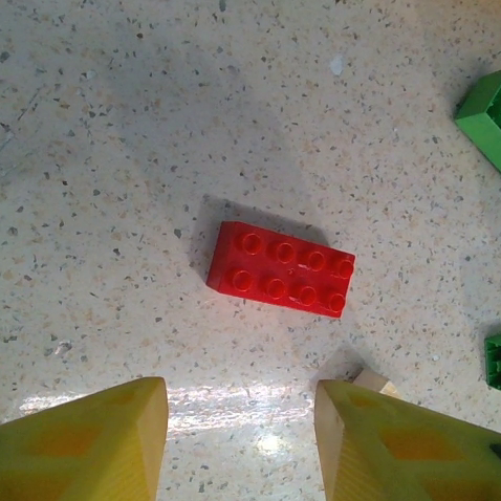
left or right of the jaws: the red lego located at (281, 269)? Right
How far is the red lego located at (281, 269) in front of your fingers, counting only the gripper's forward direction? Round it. ~0.09 meters
